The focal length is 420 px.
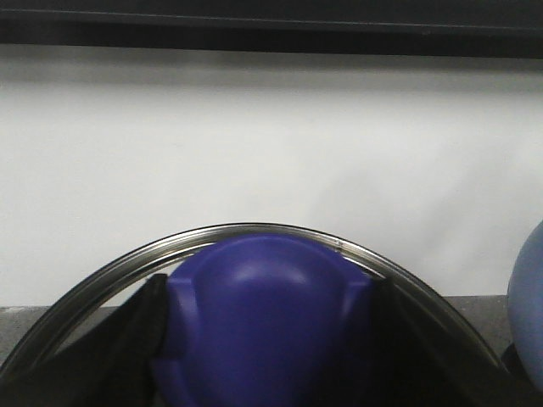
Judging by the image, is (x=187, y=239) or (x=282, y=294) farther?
(x=187, y=239)

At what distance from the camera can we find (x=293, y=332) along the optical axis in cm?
11.3

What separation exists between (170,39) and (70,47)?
0.105 m

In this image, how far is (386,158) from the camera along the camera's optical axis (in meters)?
0.420

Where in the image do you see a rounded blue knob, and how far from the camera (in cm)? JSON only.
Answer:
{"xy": [267, 326], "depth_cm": 11.4}

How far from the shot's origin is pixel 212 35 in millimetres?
299

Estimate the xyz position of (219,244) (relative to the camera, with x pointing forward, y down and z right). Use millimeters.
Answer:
(120, 17, -15)

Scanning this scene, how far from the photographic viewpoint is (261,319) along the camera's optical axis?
114 millimetres

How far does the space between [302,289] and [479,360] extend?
5.1 centimetres

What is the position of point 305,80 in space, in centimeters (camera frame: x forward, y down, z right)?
(37.6, -9.5, 3.0)

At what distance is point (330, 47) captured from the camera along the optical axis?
1.025 feet

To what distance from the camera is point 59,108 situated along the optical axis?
0.370 metres

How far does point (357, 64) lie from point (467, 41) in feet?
0.295

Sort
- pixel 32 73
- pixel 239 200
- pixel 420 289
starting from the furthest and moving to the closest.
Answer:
pixel 239 200 > pixel 32 73 > pixel 420 289

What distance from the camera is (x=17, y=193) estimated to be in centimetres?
40.8

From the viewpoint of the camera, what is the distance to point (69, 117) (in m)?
0.375

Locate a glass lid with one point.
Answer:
[111,275]

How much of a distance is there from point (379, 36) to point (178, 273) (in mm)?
262

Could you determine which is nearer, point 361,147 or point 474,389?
point 474,389
